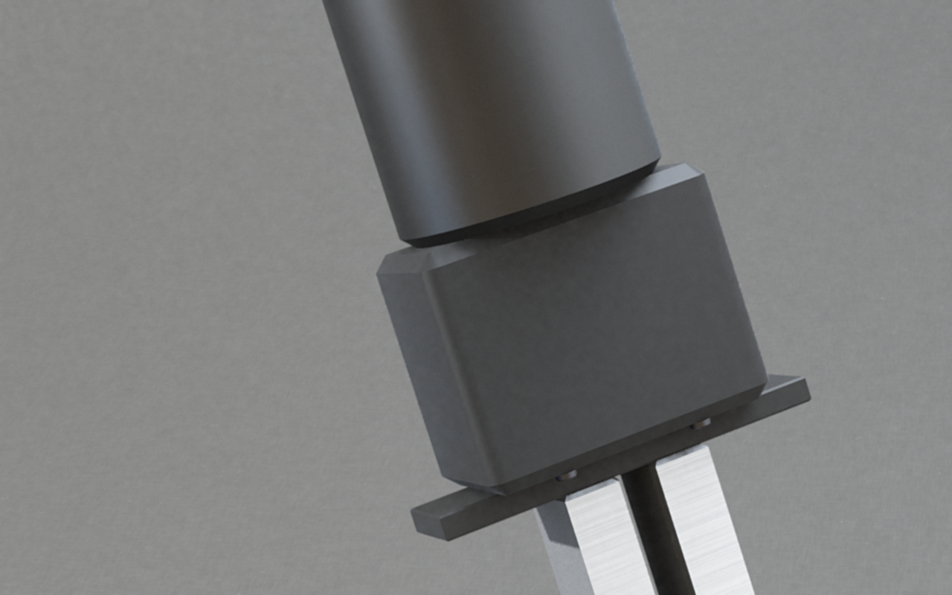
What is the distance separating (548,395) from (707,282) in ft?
0.15

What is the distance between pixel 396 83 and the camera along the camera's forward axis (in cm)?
54.4

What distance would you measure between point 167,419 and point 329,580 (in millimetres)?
470

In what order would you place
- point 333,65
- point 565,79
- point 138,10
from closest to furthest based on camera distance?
1. point 565,79
2. point 333,65
3. point 138,10

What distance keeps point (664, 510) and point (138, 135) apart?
345.8 centimetres

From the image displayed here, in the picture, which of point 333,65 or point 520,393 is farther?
point 333,65

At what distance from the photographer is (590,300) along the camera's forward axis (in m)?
0.55

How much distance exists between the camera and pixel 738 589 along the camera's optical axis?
574mm

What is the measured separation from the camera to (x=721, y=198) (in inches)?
137.88

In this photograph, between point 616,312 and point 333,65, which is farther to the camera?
point 333,65

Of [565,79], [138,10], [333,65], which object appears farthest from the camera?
[138,10]

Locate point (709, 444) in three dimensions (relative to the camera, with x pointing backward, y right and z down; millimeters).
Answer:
(-2831, 262, 165)

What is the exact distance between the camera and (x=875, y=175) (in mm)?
3525

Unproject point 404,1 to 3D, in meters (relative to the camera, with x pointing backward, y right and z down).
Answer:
(-0.538, -0.015, -0.063)

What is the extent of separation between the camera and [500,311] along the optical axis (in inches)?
21.54

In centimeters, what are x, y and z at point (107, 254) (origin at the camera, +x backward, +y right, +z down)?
(-351.9, -51.5, -6.0)

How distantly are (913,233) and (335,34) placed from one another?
9.292 ft

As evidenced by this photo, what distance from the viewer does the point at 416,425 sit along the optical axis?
2.94 meters

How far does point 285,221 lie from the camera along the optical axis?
3573 millimetres

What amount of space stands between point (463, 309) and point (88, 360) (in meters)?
2.70

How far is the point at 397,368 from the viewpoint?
3.09 metres

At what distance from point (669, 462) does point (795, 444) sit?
2.27 m

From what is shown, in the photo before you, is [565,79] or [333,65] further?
[333,65]
